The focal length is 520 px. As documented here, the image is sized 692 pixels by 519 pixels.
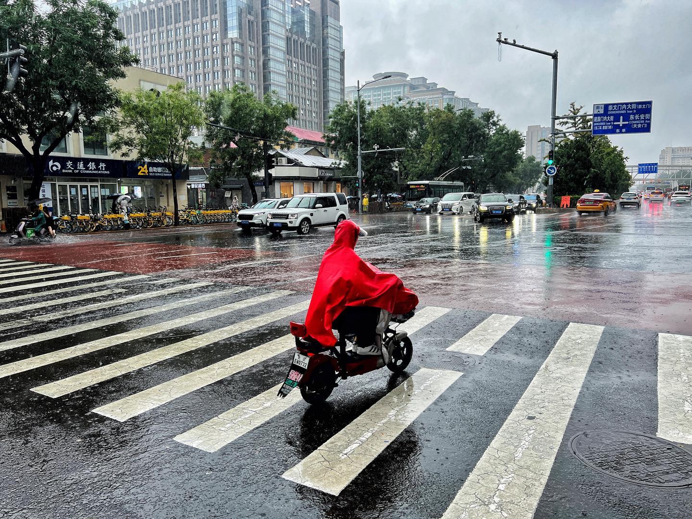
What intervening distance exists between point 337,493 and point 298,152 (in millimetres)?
60794

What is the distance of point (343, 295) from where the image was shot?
14.2 ft

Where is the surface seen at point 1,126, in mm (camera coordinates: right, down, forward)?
(-16099, -6226, 24266)

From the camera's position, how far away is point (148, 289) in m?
10.1

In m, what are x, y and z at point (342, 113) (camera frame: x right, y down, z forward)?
(-0.37, -14.90, 53.09)

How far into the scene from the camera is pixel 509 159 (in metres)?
71.4

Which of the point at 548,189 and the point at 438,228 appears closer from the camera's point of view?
the point at 438,228

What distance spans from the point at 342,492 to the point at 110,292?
7.98m

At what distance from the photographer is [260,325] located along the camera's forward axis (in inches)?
283

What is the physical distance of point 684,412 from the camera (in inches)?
167

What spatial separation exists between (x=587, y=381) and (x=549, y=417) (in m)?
1.04

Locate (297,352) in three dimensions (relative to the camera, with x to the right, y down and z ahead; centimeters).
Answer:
(-42, 80, 445)

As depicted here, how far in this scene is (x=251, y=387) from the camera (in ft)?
16.1

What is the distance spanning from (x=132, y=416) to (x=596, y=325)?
5.89 meters

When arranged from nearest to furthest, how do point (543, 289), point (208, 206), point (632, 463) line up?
point (632, 463), point (543, 289), point (208, 206)

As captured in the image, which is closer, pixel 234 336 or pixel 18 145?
pixel 234 336

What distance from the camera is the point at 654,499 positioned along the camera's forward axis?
3.06 meters

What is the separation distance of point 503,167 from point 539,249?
59.6 meters

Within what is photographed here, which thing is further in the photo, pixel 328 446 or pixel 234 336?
pixel 234 336

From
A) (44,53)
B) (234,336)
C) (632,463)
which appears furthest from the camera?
(44,53)

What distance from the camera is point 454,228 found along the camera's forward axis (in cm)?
2730

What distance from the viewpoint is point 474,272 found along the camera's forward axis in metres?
11.8

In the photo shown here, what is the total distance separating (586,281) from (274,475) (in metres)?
8.87
